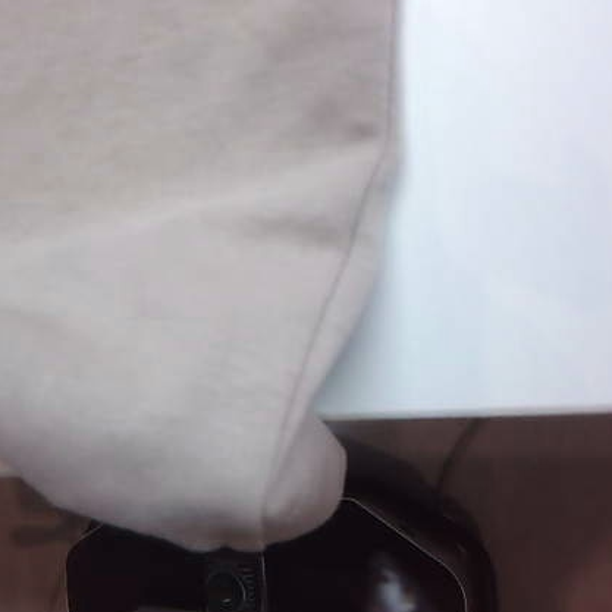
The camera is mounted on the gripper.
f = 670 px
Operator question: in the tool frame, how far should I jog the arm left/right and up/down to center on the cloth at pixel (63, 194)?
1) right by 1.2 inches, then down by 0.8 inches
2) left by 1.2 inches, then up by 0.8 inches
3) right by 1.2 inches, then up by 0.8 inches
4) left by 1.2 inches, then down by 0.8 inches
2)
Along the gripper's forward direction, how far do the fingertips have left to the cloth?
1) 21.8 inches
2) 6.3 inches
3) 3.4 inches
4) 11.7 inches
3)
